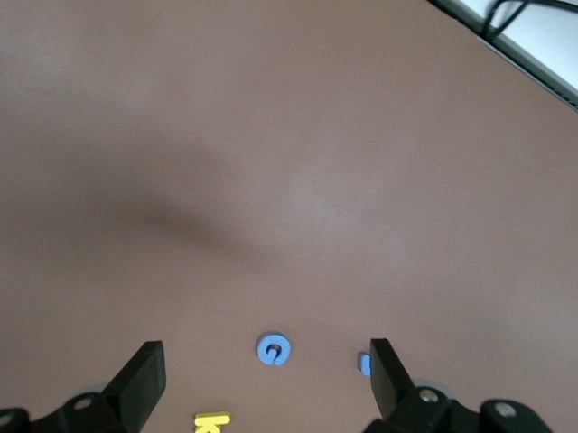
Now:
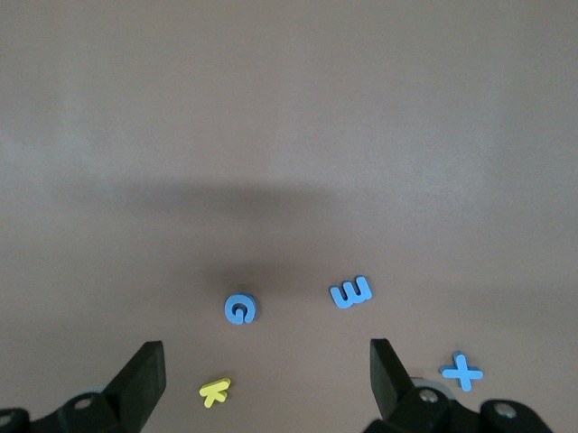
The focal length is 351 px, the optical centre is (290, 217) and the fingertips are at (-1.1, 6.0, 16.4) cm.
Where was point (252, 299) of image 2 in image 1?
[290, 343]
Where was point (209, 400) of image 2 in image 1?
[203, 430]
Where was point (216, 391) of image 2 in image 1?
[213, 424]
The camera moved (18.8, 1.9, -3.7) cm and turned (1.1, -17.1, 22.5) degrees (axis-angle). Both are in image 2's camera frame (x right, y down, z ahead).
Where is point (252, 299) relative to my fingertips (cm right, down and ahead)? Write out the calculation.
Match in image 1: (290, 343)
Lens distortion: small
Without the rotation = (290, 343) rotated by (-1.1, 17.1, -22.5) degrees = (450, 328)
Parallax in x = 450 - 252 = 198 px
Pixels from centre = 450 - 290 = 160 px
Depth = (focal length · move right - pixels from centre · move ahead) / parallax = (351 · 18.8 - 160 · (-3.7)) / 198 = (6598.8 - (-592)) / 198 = 7190.8 / 198 = 36.3 cm
Right of the camera = (x - centre x) · depth / focal length = (252 - 290) · 36.3 / 351 = -3.9 cm
Down from the camera = (y - centre y) · depth / focal length = (299 - 217) · 36.3 / 351 = 8.5 cm
Offset = (right, down, depth) - fingertips = (-3.9, 8.5, 36.3) - (-1.1, 6.0, 16.4) = (-2.8, 2.5, 19.9) cm
Between the fingers? no
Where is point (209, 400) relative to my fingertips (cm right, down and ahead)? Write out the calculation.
Match in image 1: (203, 430)
Lens distortion: small
Without the rotation = (203, 430) rotated by (-1.1, 17.1, -22.5) degrees = (397, 438)
Parallax in x = 397 - 209 = 188 px
Pixels from centre = 397 - 290 = 107 px
Depth = (focal length · move right - pixels from centre · move ahead) / parallax = (351 · 18.8 - 107 · (-3.7)) / 188 = (6598.8 - (-395.9)) / 188 = 6994.7 / 188 = 37.2 cm
Right of the camera ≈ -8.7 cm
Down from the camera ≈ 19.5 cm
Offset = (right, down, depth) - fingertips = (-8.7, 19.5, 37.2) - (-1.1, 6.0, 16.4) = (-7.6, 13.5, 20.8) cm
Between the fingers? no
